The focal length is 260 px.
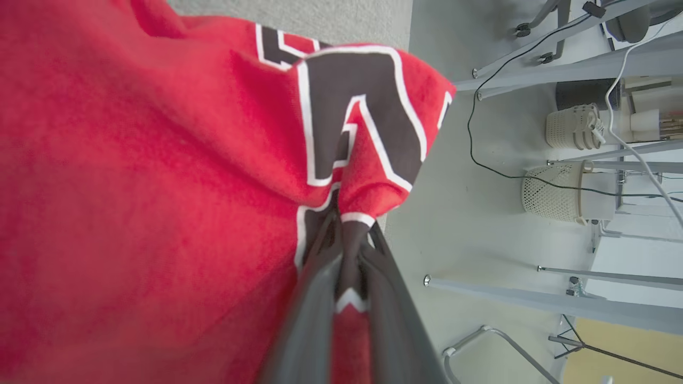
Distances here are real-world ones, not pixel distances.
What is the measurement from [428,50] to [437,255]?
0.737 meters

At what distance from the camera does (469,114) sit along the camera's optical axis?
105.6 cm

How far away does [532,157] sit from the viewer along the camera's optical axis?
56.48 inches

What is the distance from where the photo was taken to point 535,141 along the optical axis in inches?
56.89

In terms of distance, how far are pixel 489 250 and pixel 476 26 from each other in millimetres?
975

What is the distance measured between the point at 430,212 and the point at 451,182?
159 mm

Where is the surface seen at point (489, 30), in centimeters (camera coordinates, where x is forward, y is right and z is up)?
(112.0, 65.5, 70.8)

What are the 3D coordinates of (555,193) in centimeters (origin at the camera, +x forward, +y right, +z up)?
(127.1, 107.3, -1.0)

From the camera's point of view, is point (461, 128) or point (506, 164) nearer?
point (461, 128)

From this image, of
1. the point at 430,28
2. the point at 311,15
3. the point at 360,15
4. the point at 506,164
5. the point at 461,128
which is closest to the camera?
the point at 311,15

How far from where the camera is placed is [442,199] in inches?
38.42

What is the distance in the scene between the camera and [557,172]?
1.269 meters

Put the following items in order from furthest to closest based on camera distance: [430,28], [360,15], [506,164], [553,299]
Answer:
[506,164], [430,28], [553,299], [360,15]

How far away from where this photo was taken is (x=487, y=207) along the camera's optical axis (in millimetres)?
1175

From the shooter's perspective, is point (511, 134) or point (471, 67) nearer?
point (471, 67)

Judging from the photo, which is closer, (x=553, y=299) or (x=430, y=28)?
(x=553, y=299)

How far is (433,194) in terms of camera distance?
948 millimetres

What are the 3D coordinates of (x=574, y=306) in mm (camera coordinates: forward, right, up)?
(657, 614, -301)

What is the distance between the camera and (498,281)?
49.61 inches

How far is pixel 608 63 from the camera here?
561 mm

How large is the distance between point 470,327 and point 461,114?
88.9 cm

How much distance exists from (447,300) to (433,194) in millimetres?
425

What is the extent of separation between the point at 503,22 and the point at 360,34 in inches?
56.22
